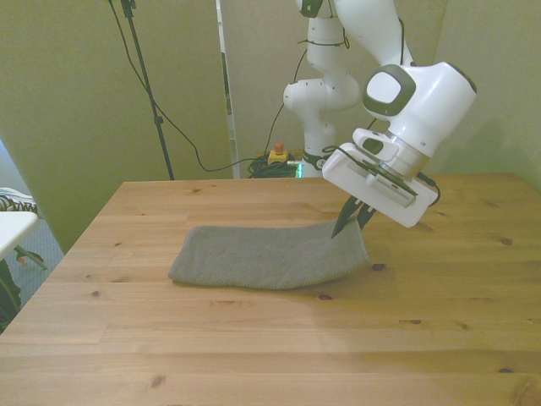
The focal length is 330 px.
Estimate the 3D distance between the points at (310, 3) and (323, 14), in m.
0.055
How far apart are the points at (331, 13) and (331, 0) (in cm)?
4.4
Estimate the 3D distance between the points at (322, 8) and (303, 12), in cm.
4.8
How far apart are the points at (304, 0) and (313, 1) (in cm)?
2.1
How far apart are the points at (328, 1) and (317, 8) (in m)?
0.032
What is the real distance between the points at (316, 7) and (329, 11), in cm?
3.9
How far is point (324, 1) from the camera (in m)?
0.787
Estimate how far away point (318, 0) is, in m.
0.772
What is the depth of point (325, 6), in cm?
80.0
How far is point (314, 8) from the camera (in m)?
0.798
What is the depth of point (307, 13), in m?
0.824
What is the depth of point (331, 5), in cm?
79.8
